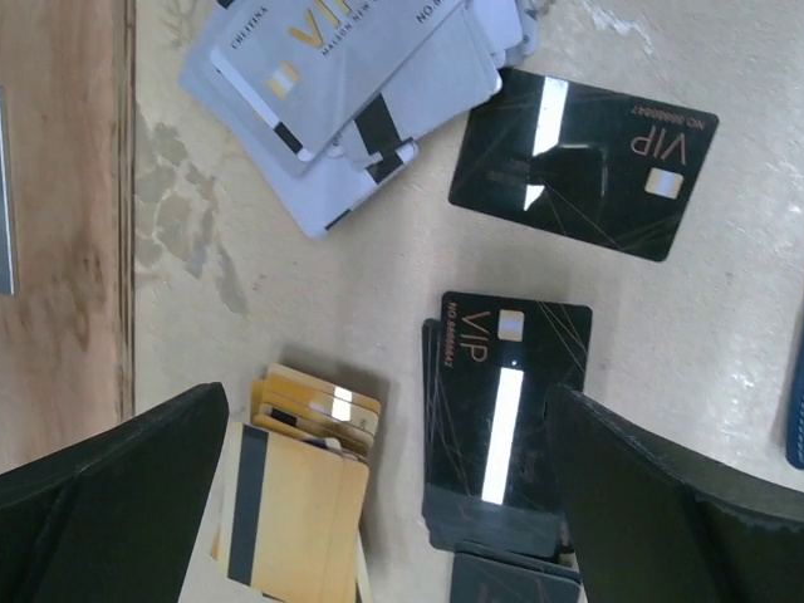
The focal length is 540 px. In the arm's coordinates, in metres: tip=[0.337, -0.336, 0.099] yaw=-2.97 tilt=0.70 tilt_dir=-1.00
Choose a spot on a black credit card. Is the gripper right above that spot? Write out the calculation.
Black credit card: pixel (511, 339)
Where the gripper would land: (439, 339)
Offset right in the image ~ 0.028 m
Offset up in the image ~ 0.001 m
Image right, in the arm's axes = (cos(yaw), sin(yaw)) = (cos(-2.97), sin(-2.97)) = (-0.985, -0.171)
Image up, in the arm's axes = (-sin(yaw), cos(yaw)) = (0.171, -0.985)
Move = offset right * image right + offset up * image up = 0.028 * (-0.985, -0.171) + 0.001 * (0.171, -0.985) = (-0.027, -0.006) m
Goal = tip + move = (0.337, -0.336) + (-0.027, -0.006) = (0.310, -0.342) m
Distance to move = sqrt((-0.027)**2 + (-0.006)**2) = 0.028 m
Lined up (within 0.02 m)? 0.028 >= 0.02, so no
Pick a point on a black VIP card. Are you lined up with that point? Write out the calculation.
Black VIP card: pixel (582, 156)
Where the gripper would land: (439, 339)
Offset right in the image ~ 0.047 m
Offset up in the image ~ 0.068 m
Image right, in the arm's axes = (cos(yaw), sin(yaw)) = (cos(-2.97), sin(-2.97)) = (-0.985, -0.171)
Image up, in the arm's axes = (-sin(yaw), cos(yaw)) = (0.171, -0.985)
Move = offset right * image right + offset up * image up = 0.047 * (-0.985, -0.171) + 0.068 * (0.171, -0.985) = (-0.035, -0.075) m
Goal = tip + move = (0.337, -0.336) + (-0.035, -0.075) = (0.302, -0.411) m
Distance to move = sqrt((-0.035)**2 + (-0.075)**2) = 0.083 m
Lined up (within 0.02 m)? 0.083 >= 0.02, so no
